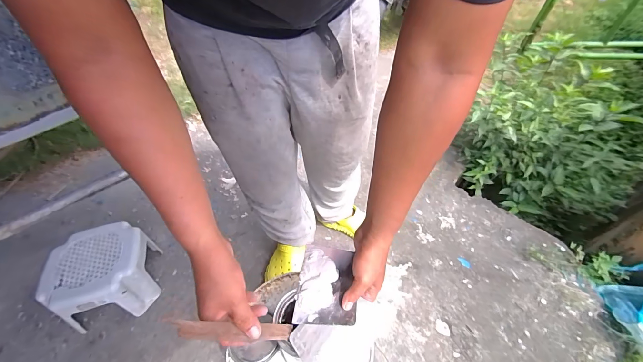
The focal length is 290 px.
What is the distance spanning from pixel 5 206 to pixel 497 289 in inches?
80.74

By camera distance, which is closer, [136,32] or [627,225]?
[136,32]

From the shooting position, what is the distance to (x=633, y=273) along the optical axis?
3.382 ft

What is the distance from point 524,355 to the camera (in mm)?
837

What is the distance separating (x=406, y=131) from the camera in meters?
0.340

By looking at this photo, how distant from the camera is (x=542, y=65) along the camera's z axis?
1385 millimetres

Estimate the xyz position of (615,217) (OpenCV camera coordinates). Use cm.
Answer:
(161.0, 20.0, 158.7)

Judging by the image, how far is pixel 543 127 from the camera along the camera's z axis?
49.35 inches

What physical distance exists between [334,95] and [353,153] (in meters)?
0.186

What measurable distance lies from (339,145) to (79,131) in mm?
1659

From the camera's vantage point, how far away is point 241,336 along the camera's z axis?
36.2 centimetres

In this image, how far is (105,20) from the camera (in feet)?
0.875

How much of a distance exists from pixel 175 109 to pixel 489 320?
103.0 centimetres

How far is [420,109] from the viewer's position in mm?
319

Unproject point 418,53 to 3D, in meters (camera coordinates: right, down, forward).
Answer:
(0.098, -0.128, 0.290)

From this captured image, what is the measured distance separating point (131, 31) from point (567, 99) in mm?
1615

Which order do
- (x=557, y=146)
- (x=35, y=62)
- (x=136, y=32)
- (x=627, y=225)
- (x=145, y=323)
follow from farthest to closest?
1. (x=557, y=146)
2. (x=627, y=225)
3. (x=145, y=323)
4. (x=35, y=62)
5. (x=136, y=32)

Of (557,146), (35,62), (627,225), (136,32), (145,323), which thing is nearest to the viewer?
(136,32)

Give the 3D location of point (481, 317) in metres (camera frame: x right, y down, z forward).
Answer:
(0.500, 0.427, 0.904)

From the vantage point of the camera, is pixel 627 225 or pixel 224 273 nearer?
pixel 224 273

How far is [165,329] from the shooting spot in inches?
35.56

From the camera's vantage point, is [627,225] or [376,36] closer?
[376,36]

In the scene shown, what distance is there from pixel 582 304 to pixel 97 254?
5.025 ft
